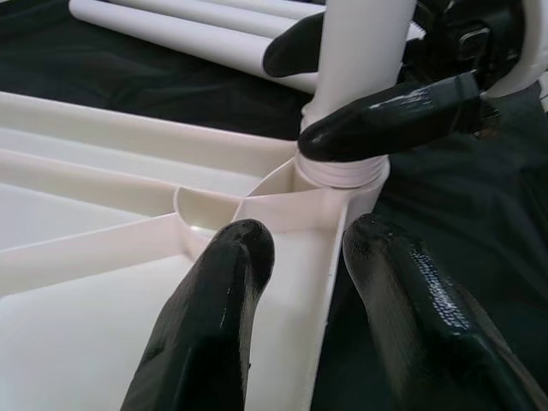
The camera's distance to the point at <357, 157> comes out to 141mm.
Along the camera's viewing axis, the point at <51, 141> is 234mm out.
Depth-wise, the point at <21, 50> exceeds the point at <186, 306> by 279mm.
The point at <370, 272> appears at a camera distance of 83mm.
